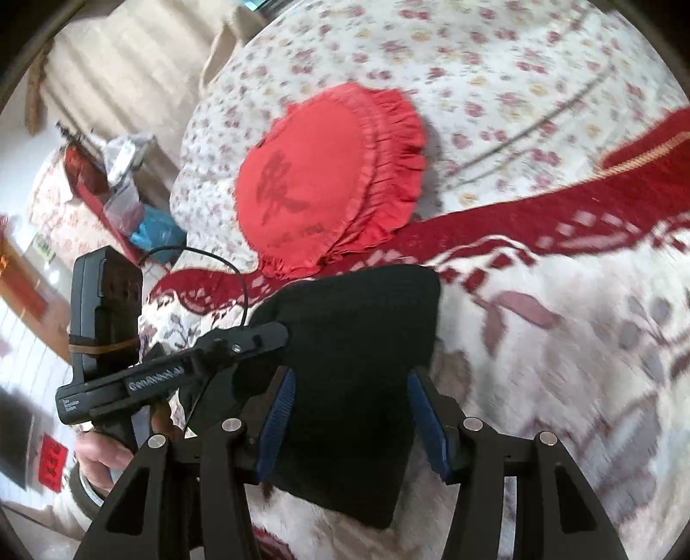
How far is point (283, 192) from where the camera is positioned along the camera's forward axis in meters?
0.397

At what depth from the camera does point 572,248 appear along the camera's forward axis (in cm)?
17.2

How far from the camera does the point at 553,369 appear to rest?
13.5 cm

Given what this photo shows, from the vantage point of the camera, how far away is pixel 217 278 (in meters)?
0.642

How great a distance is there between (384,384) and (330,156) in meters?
0.329

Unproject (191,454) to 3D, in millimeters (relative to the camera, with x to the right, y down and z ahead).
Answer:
(-49, 47, 63)

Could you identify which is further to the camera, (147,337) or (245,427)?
(147,337)

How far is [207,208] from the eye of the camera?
2.330ft

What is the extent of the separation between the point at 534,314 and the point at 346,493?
0.185 m

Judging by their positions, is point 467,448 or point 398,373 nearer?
point 467,448

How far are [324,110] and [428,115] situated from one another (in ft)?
0.536

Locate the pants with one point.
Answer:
[362,328]

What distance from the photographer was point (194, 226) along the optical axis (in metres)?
0.826

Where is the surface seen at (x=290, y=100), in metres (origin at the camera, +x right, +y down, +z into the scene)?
(-0.116, -0.423, 0.421)

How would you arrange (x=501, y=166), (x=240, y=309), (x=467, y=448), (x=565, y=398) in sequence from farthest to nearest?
1. (x=240, y=309)
2. (x=501, y=166)
3. (x=565, y=398)
4. (x=467, y=448)

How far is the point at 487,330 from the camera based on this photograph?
181 millimetres

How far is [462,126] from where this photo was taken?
310 mm

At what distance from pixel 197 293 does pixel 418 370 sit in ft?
2.172
